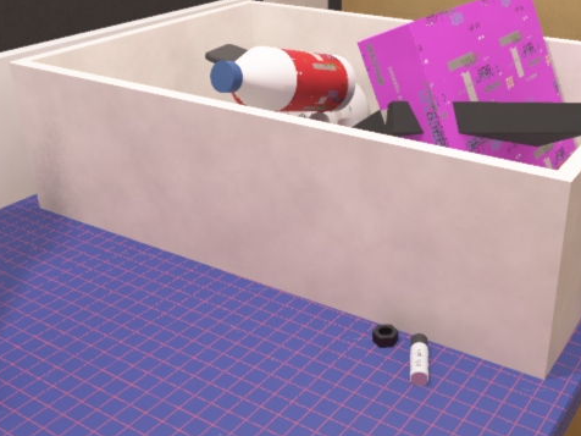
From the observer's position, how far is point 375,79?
2.091ft

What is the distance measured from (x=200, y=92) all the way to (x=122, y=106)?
316 millimetres

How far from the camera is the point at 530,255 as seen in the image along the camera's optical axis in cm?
53.4

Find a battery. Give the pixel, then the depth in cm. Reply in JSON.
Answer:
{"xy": [419, 359], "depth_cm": 57.9}

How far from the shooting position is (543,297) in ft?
1.775

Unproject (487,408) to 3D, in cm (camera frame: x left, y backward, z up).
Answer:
(-14.6, -54.5, -14.2)

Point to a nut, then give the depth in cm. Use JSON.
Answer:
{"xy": [385, 336], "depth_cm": 61.6}

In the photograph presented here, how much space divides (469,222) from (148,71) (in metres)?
0.544

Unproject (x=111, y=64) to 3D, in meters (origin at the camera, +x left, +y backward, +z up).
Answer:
(0.210, -0.909, 0.182)

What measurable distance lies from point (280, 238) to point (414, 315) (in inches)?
5.61

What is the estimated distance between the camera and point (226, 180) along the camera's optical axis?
693 millimetres

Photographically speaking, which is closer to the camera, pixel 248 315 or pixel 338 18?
pixel 248 315

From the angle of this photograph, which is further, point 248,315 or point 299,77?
point 299,77

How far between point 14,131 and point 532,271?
648 mm

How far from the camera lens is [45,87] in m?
0.797

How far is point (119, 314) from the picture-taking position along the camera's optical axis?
0.686 metres

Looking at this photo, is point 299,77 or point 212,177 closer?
point 212,177

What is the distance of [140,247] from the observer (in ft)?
2.614

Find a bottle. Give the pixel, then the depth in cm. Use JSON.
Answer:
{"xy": [287, 79], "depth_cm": 74.2}

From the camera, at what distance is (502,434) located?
0.521 m
